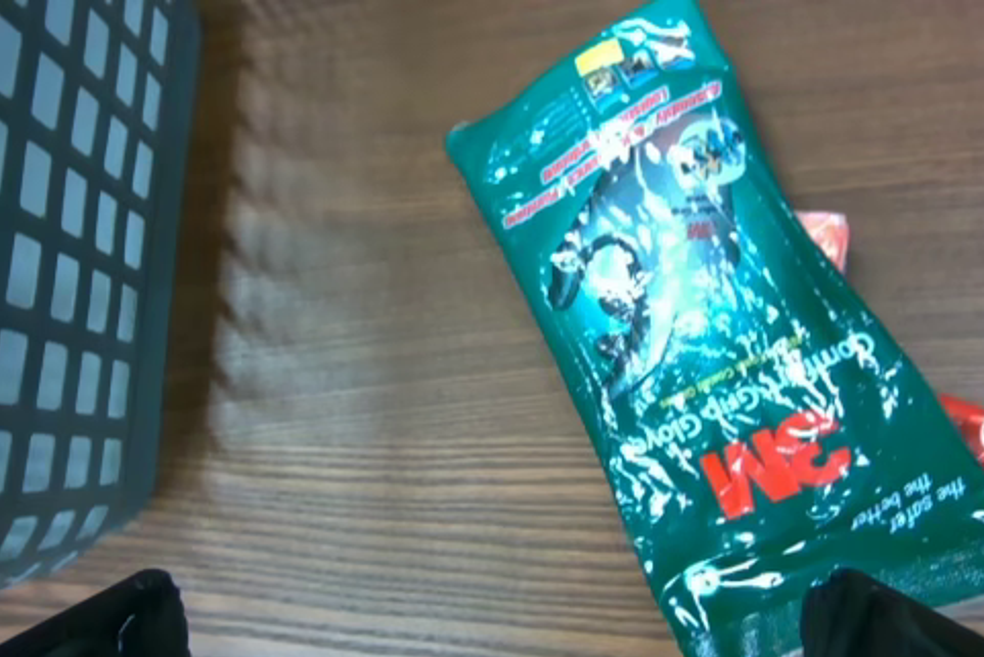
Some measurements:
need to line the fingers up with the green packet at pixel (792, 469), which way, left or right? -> right
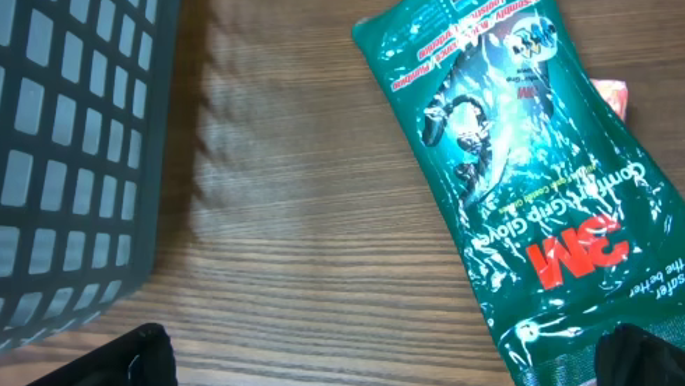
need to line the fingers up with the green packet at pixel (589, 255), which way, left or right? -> right
